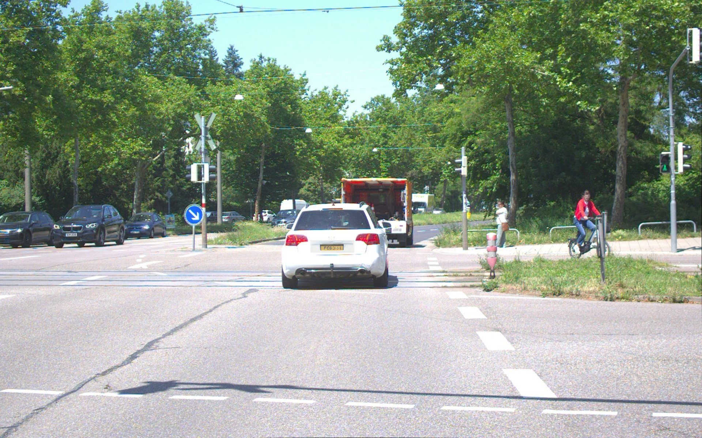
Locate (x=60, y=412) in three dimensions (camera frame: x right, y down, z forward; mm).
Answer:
(-2030, 1389, 8821)

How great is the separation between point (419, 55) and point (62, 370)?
41.7m

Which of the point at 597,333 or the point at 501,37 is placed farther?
the point at 501,37

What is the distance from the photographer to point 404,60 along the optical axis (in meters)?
52.9

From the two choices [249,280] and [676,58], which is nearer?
[249,280]

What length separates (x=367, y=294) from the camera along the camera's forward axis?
62.5ft

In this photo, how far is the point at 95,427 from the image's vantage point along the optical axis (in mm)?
8257

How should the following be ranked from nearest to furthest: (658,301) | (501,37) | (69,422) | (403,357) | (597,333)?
(69,422) → (403,357) → (597,333) → (658,301) → (501,37)

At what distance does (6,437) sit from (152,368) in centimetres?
301

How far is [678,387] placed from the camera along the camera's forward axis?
9.62m

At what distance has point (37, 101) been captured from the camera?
201 ft

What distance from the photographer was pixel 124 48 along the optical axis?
6944cm

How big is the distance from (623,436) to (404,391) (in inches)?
88.8

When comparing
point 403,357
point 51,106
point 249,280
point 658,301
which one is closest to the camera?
point 403,357

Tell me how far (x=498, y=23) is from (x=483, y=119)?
896cm

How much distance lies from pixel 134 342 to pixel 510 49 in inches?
1246

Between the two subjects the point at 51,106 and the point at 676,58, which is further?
the point at 51,106

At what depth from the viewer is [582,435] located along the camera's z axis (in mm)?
7788

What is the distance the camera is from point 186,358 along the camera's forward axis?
37.9ft

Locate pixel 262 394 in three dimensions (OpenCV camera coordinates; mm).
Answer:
(-657, 1362, 9535)

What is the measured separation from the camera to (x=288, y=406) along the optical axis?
8893mm

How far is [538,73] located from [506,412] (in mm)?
36863

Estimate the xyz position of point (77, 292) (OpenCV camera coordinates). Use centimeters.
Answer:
(-442, 126, 2040)
